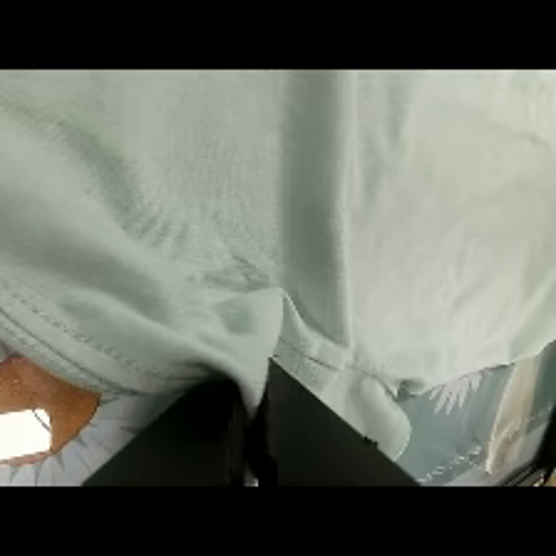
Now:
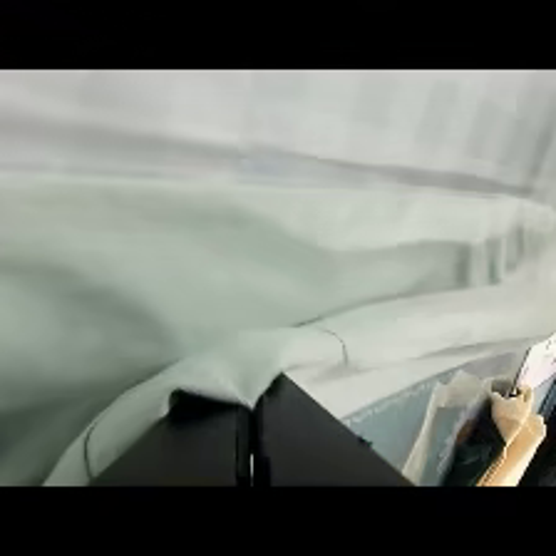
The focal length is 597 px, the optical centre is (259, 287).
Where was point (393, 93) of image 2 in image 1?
out of view
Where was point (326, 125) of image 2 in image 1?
out of view
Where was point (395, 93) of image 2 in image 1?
out of view
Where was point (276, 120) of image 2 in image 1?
out of view
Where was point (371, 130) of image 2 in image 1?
out of view
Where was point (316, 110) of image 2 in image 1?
out of view
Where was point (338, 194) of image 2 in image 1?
out of view
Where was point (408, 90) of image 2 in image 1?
out of view
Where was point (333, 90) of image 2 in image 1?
out of view
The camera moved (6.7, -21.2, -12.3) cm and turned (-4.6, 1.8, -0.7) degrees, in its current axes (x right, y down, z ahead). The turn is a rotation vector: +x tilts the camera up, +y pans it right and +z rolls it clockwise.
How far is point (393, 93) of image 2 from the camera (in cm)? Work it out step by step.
Match in image 1: out of view, so can't triangulate
Depth by eye ≈ 33.2 cm
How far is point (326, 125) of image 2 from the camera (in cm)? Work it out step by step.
Match in image 1: out of view, so can't triangulate
Depth by eye ≈ 30.0 cm
